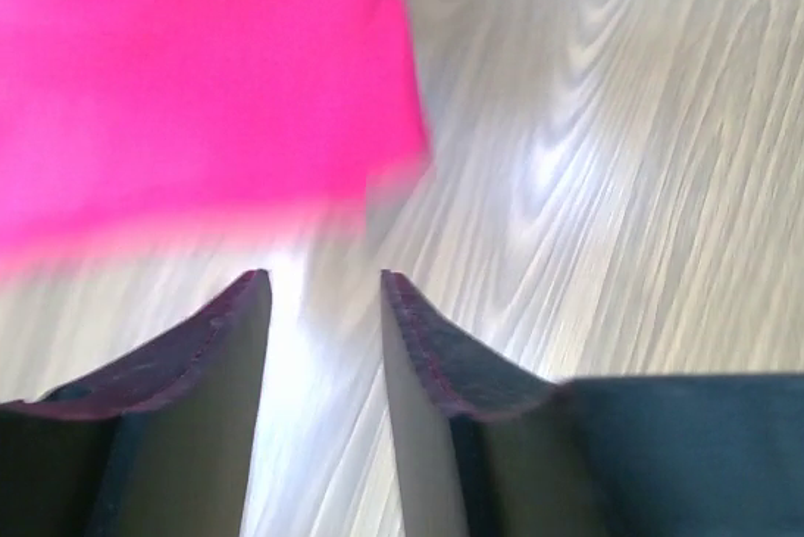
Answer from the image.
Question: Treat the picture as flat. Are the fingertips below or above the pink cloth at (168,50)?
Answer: below

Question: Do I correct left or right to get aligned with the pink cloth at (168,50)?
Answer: left

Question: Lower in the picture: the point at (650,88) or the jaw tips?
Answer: the jaw tips

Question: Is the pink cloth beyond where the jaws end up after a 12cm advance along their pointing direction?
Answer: yep

